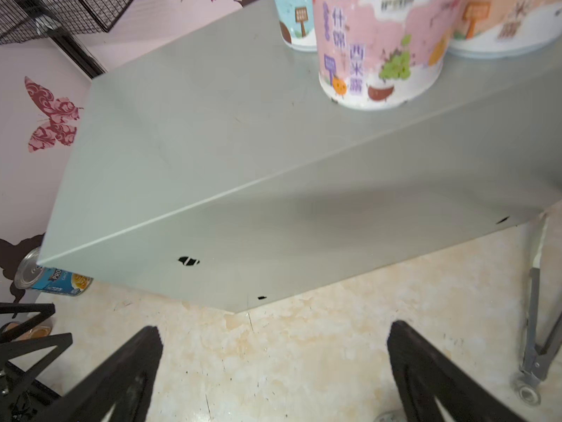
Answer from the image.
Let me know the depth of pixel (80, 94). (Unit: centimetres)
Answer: Pixel (80, 94) sits about 68.3 cm away.
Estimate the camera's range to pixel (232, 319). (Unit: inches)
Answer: Maybe 18.2 in.
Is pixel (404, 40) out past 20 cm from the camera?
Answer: Nope
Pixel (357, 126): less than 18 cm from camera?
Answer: Yep
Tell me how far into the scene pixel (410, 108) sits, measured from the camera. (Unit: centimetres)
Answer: Around 13.8 cm.
